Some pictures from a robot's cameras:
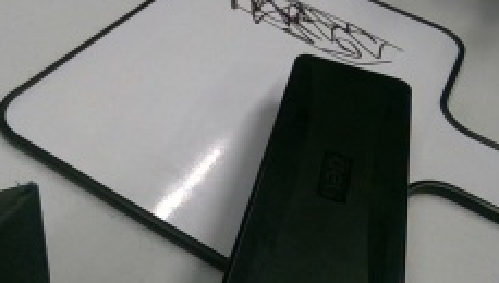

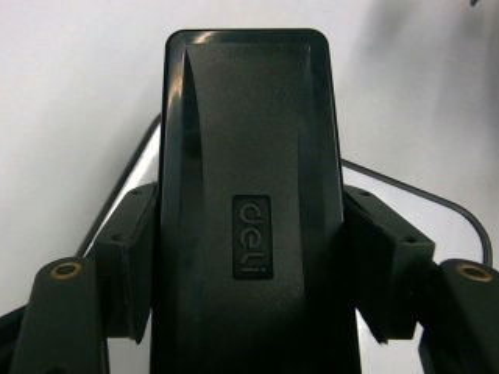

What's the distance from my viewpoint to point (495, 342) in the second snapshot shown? 5 cm.
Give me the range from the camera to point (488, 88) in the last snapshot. 21 cm.
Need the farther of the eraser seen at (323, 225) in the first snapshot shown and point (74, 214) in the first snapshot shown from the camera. Point (74, 214) in the first snapshot shown.
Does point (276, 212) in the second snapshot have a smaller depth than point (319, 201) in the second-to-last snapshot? Yes.
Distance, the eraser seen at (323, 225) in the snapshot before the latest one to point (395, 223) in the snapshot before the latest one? 2 cm.
